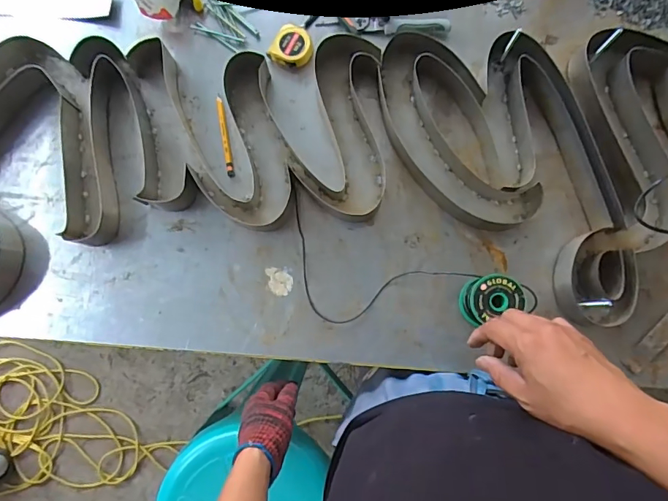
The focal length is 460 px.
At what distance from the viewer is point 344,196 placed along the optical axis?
2.254 feet

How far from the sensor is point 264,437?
0.56 meters

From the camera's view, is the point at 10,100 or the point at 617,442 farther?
the point at 10,100

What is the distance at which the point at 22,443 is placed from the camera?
1.41m

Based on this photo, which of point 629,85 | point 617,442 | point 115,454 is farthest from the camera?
point 115,454

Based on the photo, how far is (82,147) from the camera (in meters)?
0.72

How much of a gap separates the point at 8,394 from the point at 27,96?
112.7cm

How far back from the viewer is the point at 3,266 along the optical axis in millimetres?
668

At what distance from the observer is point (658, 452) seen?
1.059 feet

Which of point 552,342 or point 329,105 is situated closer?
point 552,342

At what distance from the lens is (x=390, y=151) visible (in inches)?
27.48

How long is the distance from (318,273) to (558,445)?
0.40 m

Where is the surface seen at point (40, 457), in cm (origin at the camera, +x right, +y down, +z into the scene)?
(-89.2, 63.0, 139.3)

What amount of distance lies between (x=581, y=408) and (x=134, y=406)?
1.37 metres

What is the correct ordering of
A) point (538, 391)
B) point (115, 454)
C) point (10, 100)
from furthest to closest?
point (115, 454)
point (10, 100)
point (538, 391)

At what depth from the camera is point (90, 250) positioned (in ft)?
2.28

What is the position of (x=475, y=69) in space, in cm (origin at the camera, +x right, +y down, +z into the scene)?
(21.7, -27.9, 70.4)

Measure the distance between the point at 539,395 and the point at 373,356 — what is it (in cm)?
29.5

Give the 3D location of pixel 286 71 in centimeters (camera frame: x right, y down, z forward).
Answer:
(-7.4, -28.3, 72.3)

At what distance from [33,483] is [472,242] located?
4.899 ft

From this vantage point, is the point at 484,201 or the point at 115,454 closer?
the point at 484,201

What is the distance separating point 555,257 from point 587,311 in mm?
87

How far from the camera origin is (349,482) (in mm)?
448
